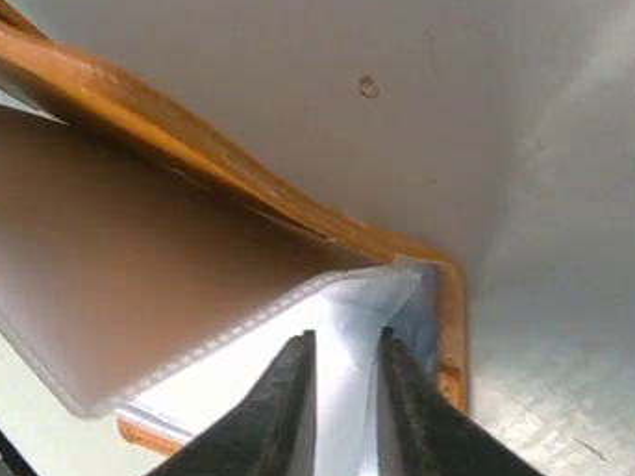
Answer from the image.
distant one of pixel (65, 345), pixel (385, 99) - pixel (385, 99)
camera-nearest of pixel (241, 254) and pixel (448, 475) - pixel (448, 475)
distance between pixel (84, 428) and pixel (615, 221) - 20.9 cm
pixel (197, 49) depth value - 15.8 cm
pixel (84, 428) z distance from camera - 27.2 cm
